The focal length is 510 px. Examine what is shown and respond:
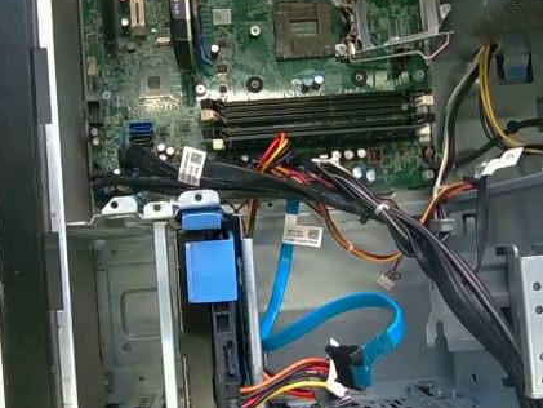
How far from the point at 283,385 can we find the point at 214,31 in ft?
0.846

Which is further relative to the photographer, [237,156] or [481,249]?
[237,156]

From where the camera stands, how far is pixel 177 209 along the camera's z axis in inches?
8.56

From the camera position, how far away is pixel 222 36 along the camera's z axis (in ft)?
1.221

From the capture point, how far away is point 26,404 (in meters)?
0.186

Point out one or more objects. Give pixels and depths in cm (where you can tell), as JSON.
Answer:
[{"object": "blue flat wire", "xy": [332, 314]}, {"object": "disk", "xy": [210, 270], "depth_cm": 21.6}]

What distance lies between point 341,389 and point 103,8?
0.976 ft

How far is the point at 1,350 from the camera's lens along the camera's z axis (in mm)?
188

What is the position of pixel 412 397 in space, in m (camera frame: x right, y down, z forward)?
(0.099, 0.137, 0.366)

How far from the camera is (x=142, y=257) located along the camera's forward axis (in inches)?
14.23

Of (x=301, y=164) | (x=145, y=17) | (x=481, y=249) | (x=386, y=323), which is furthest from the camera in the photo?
(x=386, y=323)

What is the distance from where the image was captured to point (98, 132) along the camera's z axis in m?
0.348

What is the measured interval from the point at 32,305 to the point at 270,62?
0.817 feet

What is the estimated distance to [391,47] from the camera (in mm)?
371

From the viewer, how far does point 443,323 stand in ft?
1.072

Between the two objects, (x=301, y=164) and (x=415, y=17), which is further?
(x=415, y=17)

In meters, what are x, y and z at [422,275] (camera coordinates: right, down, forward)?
(0.110, 0.053, 0.387)

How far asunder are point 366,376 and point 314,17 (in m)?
0.279
